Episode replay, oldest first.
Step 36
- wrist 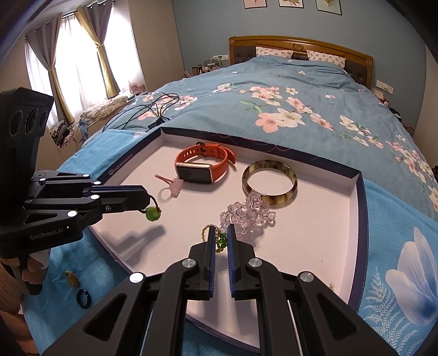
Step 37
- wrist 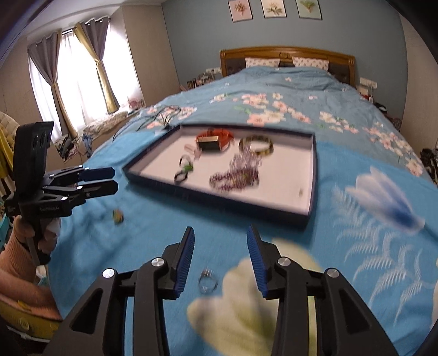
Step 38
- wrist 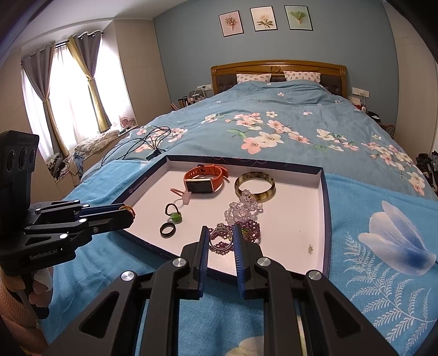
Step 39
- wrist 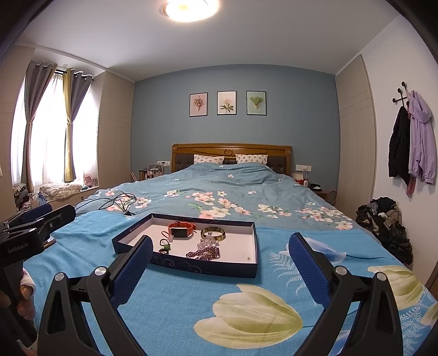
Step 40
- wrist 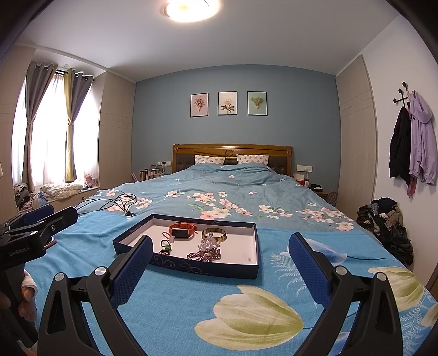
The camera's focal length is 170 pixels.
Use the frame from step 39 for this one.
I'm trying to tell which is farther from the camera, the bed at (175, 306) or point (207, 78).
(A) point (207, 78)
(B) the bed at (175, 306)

A

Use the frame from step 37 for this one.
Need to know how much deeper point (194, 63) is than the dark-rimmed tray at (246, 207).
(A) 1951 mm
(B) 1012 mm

A

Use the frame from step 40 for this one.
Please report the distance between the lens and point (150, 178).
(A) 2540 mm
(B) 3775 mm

A

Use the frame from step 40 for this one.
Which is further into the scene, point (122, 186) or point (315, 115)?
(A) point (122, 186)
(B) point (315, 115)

B

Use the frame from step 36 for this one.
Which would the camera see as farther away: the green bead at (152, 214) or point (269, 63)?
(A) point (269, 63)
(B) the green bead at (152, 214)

A

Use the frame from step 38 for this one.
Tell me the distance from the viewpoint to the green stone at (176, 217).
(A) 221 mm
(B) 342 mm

A

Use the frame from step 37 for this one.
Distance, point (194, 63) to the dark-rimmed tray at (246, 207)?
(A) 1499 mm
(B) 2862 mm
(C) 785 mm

B

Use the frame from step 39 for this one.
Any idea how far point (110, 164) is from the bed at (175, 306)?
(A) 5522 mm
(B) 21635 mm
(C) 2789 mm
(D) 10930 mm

C

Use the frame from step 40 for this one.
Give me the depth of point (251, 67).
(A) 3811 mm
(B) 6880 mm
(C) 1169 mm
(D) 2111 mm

D

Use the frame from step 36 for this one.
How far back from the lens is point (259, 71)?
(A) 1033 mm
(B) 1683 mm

A

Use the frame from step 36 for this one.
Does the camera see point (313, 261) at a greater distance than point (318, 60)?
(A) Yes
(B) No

B

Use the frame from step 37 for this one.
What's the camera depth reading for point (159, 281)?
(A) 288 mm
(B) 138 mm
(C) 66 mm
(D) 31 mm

C

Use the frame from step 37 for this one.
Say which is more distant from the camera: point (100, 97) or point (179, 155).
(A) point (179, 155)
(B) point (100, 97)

B

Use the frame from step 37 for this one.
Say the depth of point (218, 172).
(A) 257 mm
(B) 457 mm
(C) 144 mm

A

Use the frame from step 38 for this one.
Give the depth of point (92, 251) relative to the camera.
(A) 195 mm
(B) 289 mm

A

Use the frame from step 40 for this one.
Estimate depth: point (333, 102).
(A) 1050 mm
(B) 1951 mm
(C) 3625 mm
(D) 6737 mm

B

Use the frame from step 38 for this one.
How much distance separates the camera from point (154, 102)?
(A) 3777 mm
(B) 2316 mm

B

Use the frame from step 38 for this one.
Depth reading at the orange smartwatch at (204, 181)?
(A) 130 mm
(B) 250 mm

B

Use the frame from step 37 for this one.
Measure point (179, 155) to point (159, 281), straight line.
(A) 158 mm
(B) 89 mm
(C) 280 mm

C

